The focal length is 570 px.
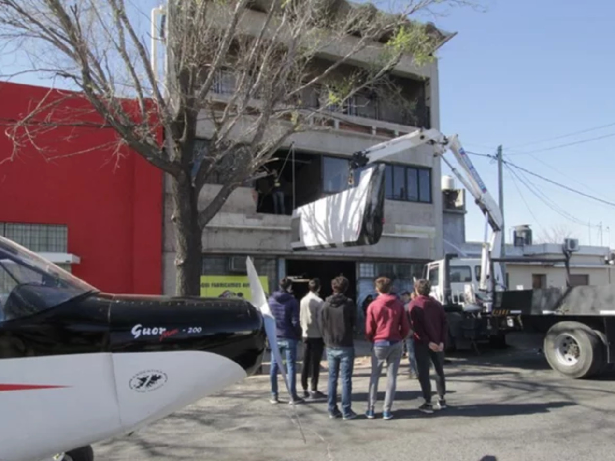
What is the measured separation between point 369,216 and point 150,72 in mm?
5081

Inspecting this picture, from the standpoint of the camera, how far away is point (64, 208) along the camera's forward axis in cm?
1412

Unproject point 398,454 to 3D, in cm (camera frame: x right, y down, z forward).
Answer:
(91, 225, 567)

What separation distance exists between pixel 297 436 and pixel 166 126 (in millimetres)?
5818

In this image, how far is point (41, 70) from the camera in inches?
379

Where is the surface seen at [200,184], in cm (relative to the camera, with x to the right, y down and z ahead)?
(-190, -81, 1012)

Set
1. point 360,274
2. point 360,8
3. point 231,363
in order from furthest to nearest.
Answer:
point 360,274 → point 360,8 → point 231,363

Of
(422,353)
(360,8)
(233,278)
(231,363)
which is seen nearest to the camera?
(231,363)

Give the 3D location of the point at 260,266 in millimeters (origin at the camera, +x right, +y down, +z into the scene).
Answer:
(-1377, 1068, 16783)

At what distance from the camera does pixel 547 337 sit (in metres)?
10.3

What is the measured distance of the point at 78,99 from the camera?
13.8 m

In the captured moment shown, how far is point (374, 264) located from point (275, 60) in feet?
30.4

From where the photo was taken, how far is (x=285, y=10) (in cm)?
1040

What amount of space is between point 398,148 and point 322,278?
8.05 m

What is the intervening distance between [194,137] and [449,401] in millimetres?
6197

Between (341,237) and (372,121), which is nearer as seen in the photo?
(341,237)

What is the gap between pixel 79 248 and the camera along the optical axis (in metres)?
14.2

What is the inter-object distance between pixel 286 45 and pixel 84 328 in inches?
340

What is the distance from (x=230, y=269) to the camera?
53.5 feet

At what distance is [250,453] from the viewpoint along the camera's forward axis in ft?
19.4

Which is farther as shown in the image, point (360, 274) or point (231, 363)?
point (360, 274)

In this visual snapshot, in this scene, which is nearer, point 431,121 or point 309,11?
point 309,11

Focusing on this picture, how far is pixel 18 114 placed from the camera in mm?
13801
